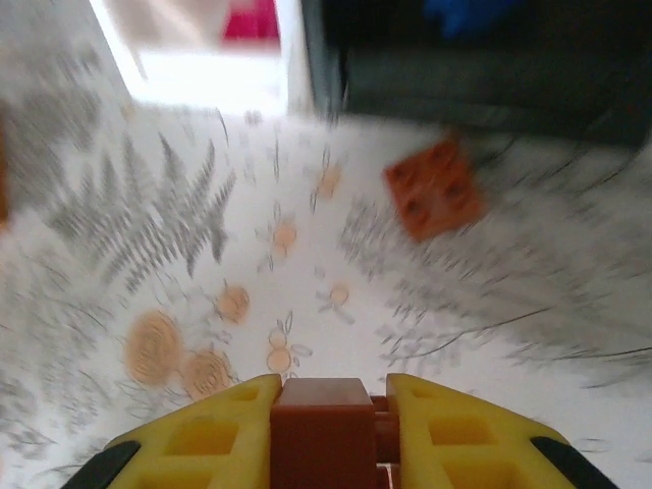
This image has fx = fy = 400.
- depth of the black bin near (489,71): 13 centimetres
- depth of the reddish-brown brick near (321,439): 7 centimetres
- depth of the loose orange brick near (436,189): 15 centimetres
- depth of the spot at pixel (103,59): 29 centimetres
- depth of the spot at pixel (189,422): 7 centimetres
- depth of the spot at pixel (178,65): 20 centimetres
